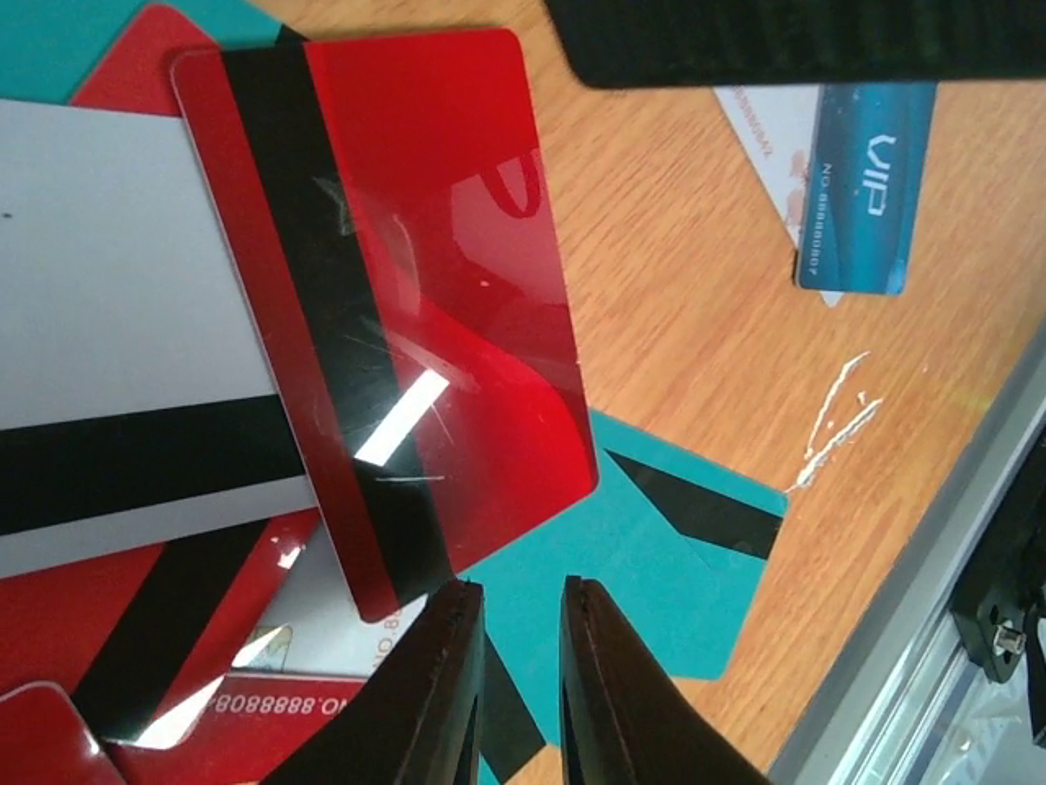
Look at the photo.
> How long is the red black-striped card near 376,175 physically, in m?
0.085 m.
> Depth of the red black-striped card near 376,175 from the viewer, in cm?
9.3 cm.
